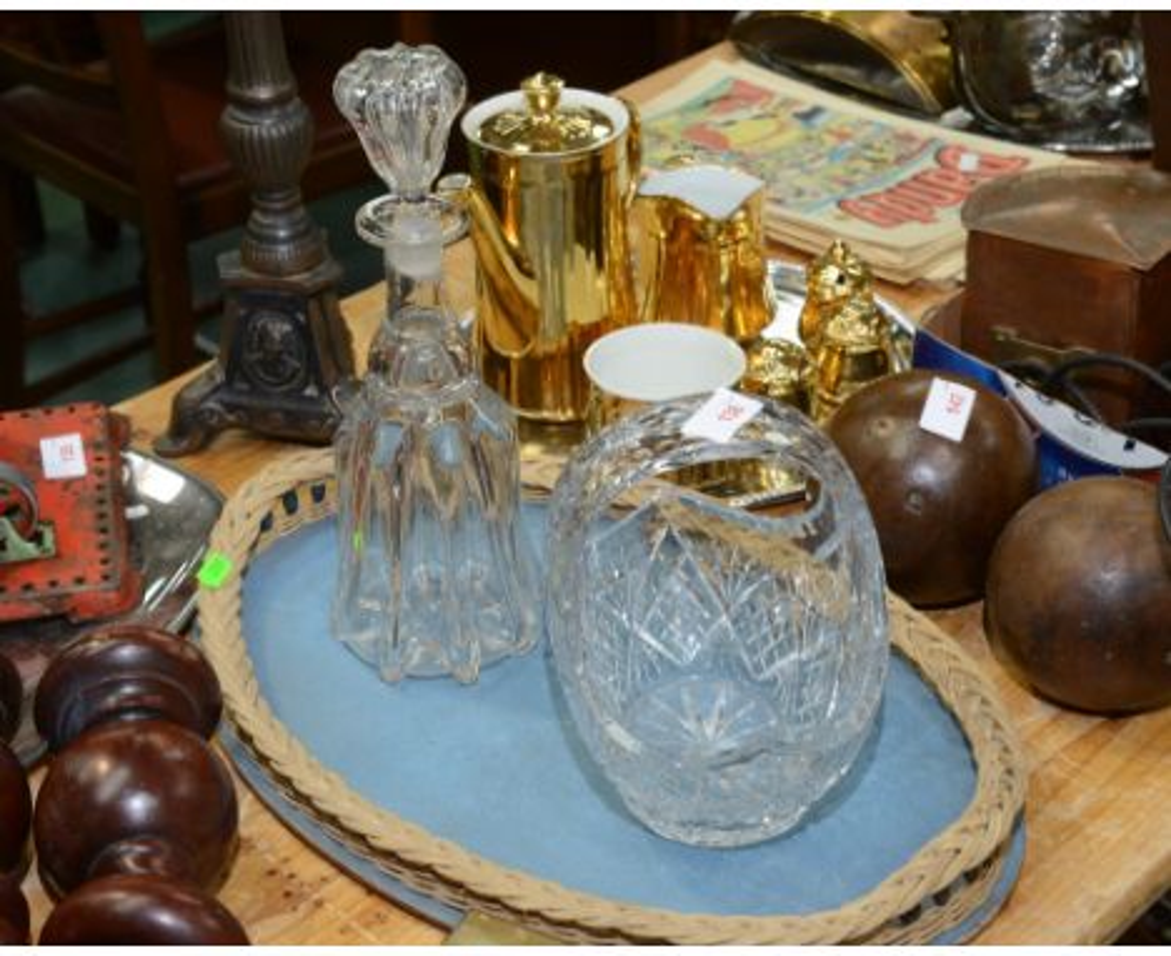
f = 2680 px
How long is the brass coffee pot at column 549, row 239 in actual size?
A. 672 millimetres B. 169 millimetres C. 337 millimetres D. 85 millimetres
B
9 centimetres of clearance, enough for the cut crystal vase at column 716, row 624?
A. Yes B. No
B
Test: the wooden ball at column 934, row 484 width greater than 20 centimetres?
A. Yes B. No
B
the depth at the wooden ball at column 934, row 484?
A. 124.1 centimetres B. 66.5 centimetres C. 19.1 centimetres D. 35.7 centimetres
A
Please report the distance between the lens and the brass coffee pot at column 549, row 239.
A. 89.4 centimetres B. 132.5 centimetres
B
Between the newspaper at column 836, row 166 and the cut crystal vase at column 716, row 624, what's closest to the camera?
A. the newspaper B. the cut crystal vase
B
